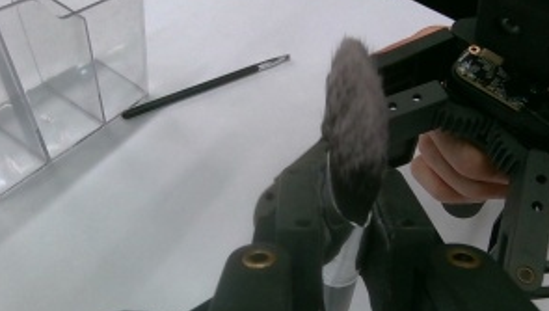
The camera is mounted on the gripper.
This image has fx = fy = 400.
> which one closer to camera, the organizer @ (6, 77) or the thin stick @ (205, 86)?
the organizer
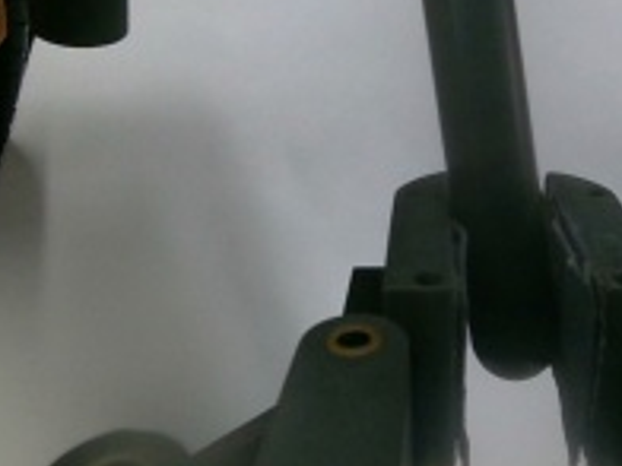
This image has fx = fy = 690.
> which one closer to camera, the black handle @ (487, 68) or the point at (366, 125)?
the black handle @ (487, 68)
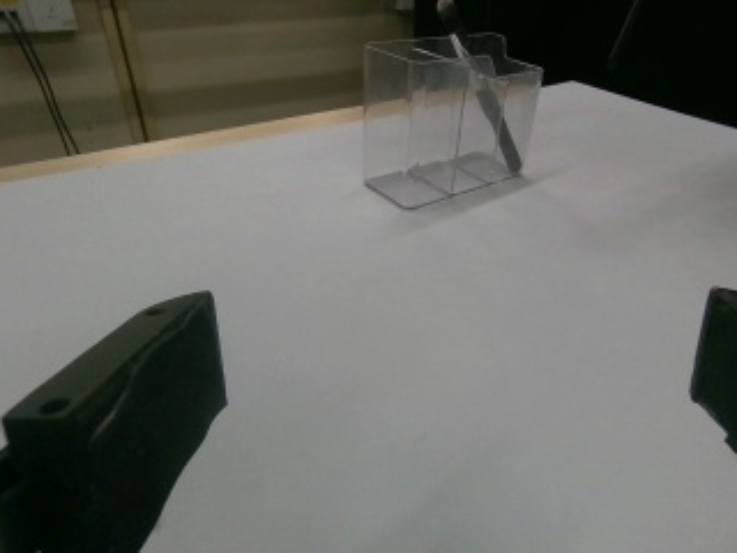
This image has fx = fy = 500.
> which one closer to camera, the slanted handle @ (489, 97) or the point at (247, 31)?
the slanted handle @ (489, 97)
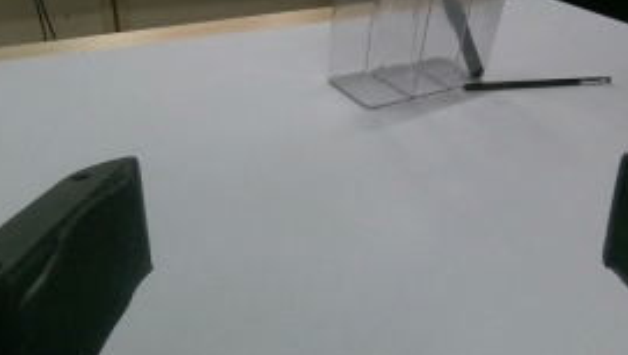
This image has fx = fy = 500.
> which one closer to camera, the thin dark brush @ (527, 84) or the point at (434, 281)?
the point at (434, 281)
